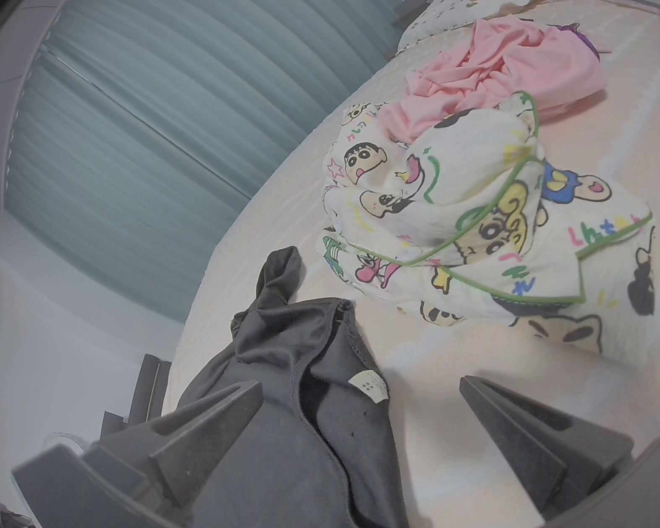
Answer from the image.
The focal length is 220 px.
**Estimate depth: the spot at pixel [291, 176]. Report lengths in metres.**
0.679m

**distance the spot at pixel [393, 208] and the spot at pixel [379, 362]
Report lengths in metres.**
0.101m

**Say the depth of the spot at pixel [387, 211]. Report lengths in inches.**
4.6in

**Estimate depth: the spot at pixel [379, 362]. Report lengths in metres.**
0.138m

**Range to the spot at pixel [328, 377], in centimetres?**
14.1cm

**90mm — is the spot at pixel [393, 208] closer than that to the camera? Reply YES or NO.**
NO

